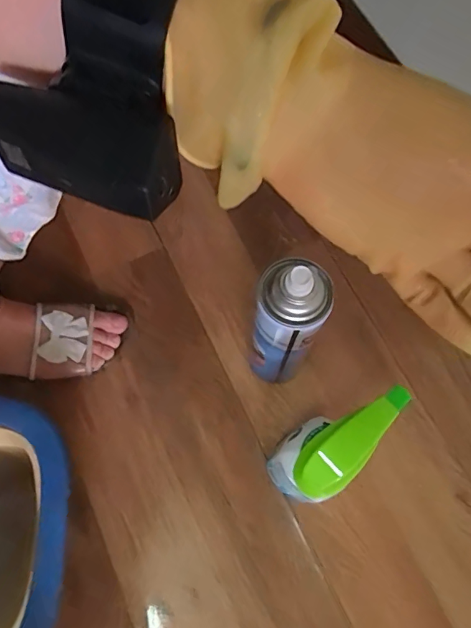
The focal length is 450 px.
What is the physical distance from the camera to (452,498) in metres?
0.492

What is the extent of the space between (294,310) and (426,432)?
27.6cm

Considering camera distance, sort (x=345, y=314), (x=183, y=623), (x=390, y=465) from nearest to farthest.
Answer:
(x=183, y=623) → (x=390, y=465) → (x=345, y=314)

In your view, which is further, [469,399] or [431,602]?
[469,399]

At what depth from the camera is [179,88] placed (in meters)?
0.162

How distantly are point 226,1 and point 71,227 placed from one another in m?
0.488

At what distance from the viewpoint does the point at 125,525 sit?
1.579ft

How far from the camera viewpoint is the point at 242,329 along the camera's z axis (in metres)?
0.555

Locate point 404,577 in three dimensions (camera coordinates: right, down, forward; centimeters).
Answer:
(18.1, 28.2, 45.9)

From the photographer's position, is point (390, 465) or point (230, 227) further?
point (230, 227)

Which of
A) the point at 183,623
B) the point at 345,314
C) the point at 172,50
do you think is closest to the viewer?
the point at 172,50

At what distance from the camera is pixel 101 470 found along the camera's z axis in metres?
0.504

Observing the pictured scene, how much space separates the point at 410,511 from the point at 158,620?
11.54 inches

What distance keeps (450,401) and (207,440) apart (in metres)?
0.290

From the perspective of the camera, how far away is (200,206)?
630mm

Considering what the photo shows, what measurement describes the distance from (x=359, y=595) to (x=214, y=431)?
230 millimetres

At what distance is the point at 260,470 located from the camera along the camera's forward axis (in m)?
0.501

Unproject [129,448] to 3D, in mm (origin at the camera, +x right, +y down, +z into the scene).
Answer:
(-121, 154, 510)

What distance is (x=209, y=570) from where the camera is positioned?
18.11 inches

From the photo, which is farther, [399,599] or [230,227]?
[230,227]

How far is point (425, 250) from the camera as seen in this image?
191mm

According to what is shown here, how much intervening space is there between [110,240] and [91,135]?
0.449 metres

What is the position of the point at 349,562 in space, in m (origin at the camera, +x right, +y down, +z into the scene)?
(0.122, 0.267, 0.463)
